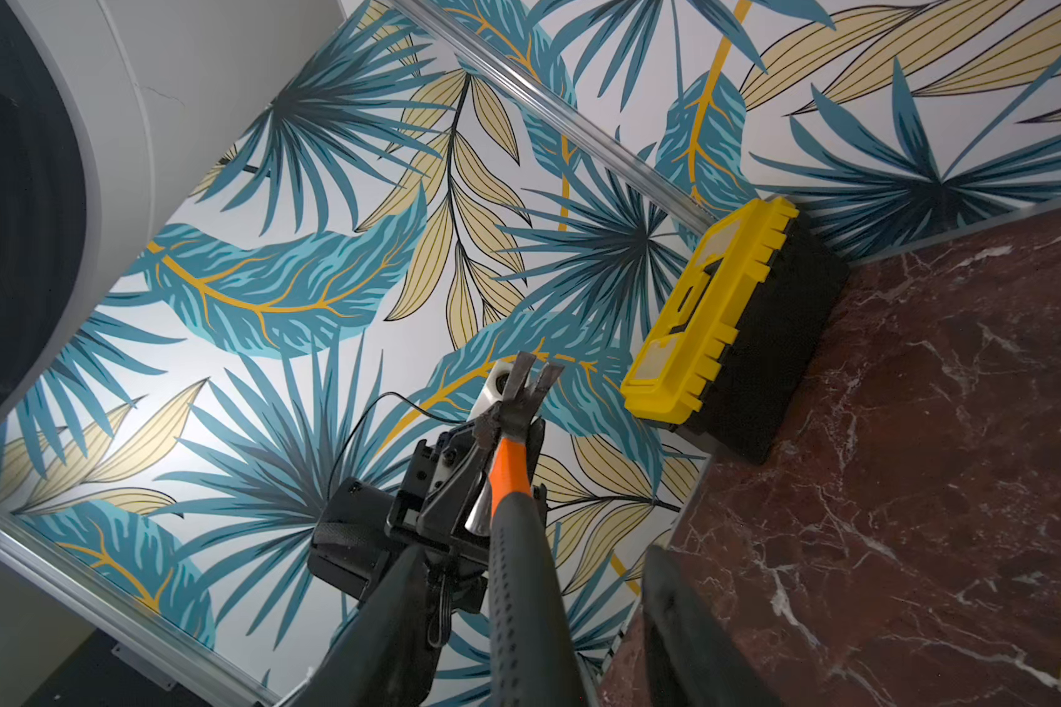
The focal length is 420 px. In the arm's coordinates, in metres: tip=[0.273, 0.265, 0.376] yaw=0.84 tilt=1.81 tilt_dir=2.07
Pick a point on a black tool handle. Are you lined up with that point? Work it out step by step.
Black tool handle: at (533, 661)
Spot straight below the gripper: below the image
Gap right in the image ≈ 0.004 m
Gap up in the image ≈ -0.030 m (measured in the arm's xy plane; from this camera angle, the point appears above the landing spot)
Image right, in the arm's axes = (cos(yaw), sin(yaw)) = (cos(0.84), sin(0.84)) = (0.667, 0.745)
Image up, in the arm's axes = (-sin(yaw), cos(yaw)) = (-0.745, 0.667)
Move = gap right · image right + gap up · image up = 0.004 · (0.667, 0.745) + (-0.030) · (-0.745, 0.667) = (0.025, -0.017) m
Goal = tip + move = (0.273, 0.265) + (0.025, -0.017) = (0.298, 0.248) m
Distance to move = √(0.025² + (-0.017)²) = 0.030 m
Lined up (within 0.02 m)? 0.030 ≥ 0.02, so no
